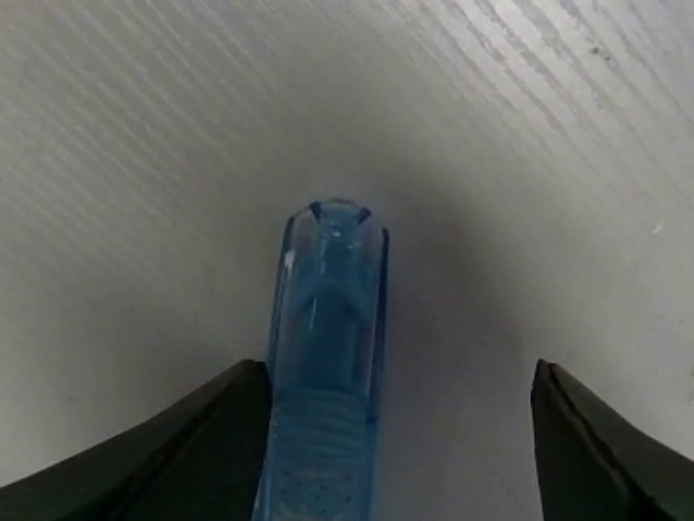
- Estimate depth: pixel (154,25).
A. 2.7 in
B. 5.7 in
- B
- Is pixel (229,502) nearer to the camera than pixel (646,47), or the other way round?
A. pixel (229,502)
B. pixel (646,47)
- A
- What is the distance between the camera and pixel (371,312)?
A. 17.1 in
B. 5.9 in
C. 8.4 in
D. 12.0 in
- B
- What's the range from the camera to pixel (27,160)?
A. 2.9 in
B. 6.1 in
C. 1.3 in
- B
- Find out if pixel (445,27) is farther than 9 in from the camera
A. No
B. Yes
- A
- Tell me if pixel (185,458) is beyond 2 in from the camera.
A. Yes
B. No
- A
